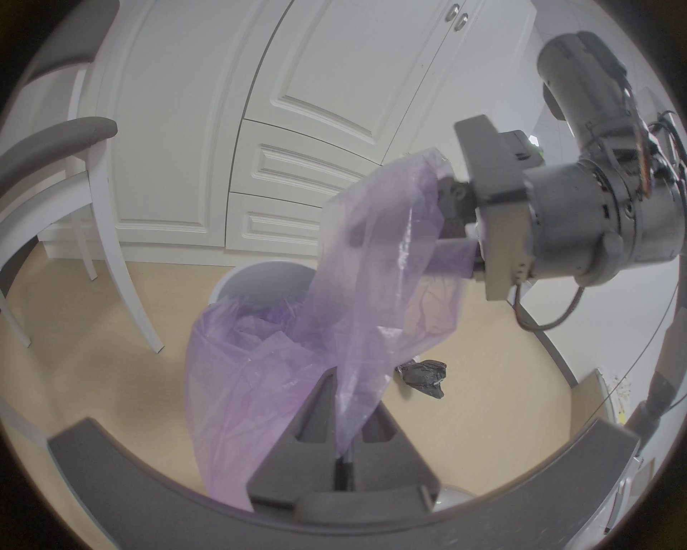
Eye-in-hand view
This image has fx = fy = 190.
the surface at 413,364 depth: 46.9 centimetres
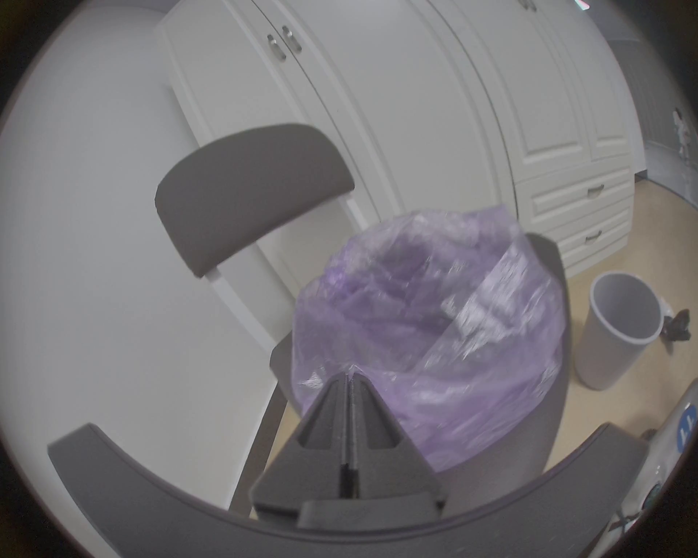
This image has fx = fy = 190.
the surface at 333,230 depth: 52.7 centimetres
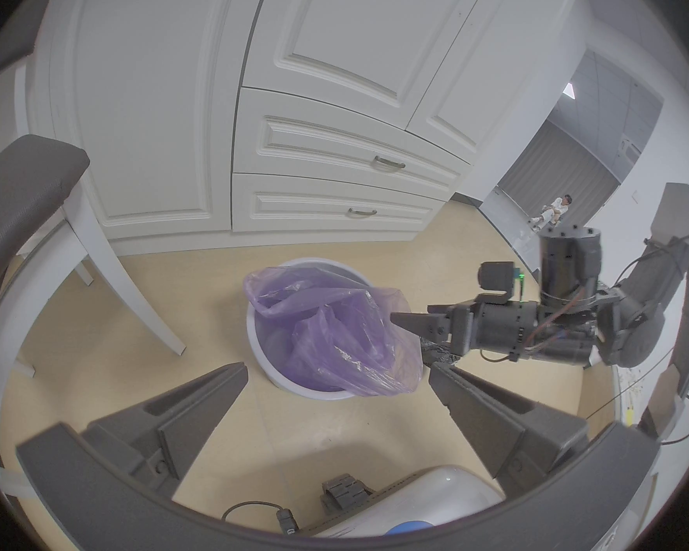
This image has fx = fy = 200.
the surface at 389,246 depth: 88.4 centimetres
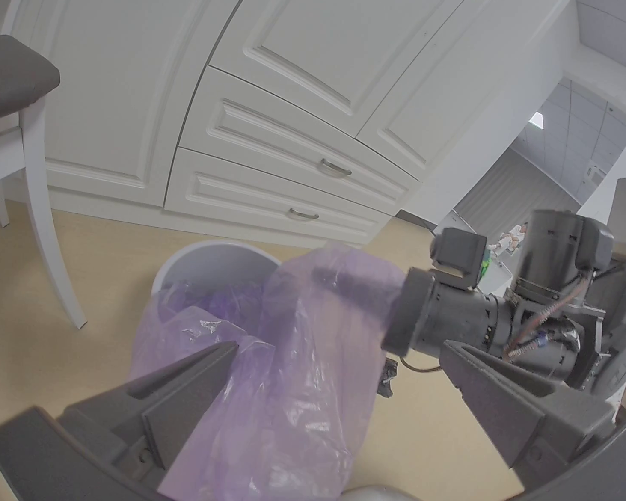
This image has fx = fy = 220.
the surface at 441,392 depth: 66.2 centimetres
